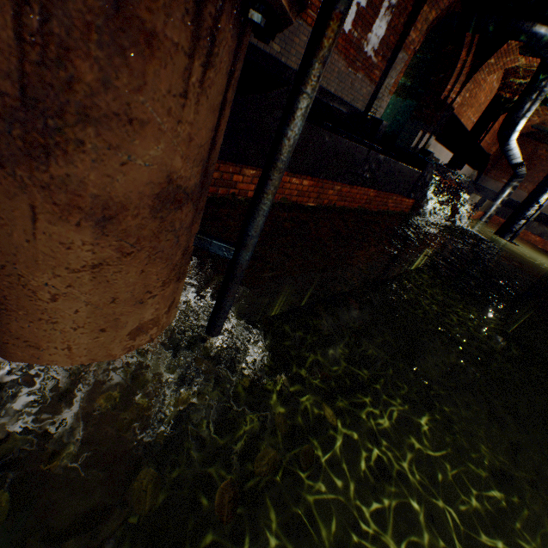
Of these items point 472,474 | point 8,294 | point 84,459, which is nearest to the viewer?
point 8,294

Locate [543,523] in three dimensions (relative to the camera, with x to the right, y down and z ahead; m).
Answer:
(6.05, 5.61, 6.21)

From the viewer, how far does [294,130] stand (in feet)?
3.51

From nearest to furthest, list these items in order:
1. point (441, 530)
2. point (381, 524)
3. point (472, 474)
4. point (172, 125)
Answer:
point (172, 125)
point (381, 524)
point (441, 530)
point (472, 474)

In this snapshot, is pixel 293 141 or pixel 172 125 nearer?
pixel 172 125

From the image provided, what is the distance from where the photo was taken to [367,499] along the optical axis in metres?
5.37

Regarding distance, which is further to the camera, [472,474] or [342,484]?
[472,474]

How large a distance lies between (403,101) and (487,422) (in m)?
12.3

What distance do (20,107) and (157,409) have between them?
495cm

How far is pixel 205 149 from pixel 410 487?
7693 millimetres

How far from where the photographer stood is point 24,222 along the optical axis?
2.75 ft

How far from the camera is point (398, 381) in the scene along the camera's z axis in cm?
825

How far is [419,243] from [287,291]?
27.0 ft

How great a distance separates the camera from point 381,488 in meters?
5.65

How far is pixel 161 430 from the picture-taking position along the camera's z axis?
4454 mm

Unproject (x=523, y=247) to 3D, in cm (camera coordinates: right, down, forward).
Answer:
(1708, -183, 1889)

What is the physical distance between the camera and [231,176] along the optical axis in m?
3.57

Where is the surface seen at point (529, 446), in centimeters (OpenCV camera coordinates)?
(767, 516, 829)

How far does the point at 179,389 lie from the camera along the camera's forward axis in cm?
497

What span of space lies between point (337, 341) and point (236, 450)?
4.29m

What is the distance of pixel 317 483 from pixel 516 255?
21947 millimetres

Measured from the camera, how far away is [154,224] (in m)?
1.03

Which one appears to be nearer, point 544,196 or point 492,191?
point 544,196
